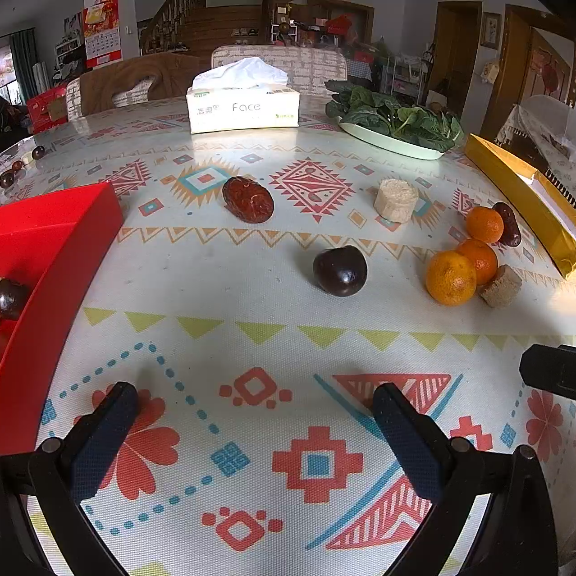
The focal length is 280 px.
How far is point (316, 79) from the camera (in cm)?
62.0
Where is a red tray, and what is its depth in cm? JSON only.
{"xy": [46, 253], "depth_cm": 17.0}
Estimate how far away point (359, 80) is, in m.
1.967
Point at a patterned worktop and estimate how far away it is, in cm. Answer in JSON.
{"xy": [258, 325], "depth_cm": 13.8}
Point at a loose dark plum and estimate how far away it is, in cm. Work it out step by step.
Pixel: (340, 271)
Endpoints: (334, 248), (347, 296)
Size in pixels = √((347 − 334)² + (296 − 248)²) = 50 px
Physical size ≈ 2.5 cm
Distance from the camera = focal length × physical size ÷ size in pixels = 280 × 2.5 ÷ 50 = 14.0 cm
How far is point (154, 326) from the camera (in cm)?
13.7
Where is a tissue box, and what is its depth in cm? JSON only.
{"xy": [243, 107], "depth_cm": 27.5}
